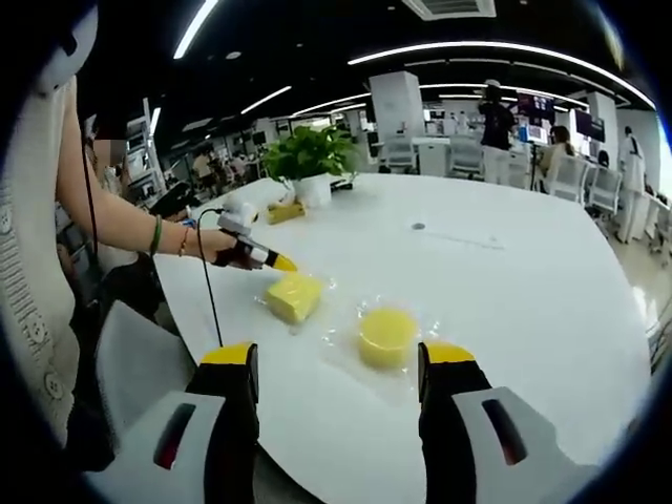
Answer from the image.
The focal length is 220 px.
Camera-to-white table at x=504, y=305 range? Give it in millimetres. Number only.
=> 292
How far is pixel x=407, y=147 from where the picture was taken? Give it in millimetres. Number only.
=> 3116
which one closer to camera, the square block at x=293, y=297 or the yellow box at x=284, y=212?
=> square block
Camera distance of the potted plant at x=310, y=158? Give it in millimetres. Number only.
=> 728
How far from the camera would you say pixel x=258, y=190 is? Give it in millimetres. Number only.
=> 1455
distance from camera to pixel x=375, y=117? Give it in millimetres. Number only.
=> 4816
